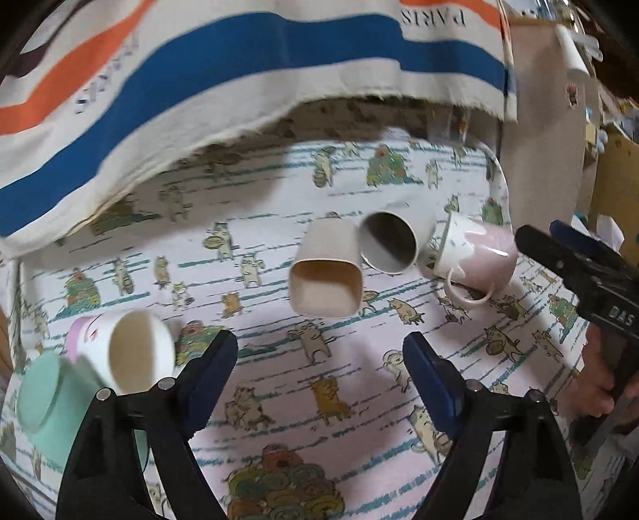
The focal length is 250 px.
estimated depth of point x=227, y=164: 26.1 cm.
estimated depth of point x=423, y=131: 42.7 cm.
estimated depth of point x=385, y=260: 32.1 cm.
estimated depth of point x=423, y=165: 35.2 cm.
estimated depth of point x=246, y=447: 13.4 cm.
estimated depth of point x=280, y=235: 32.7 cm.
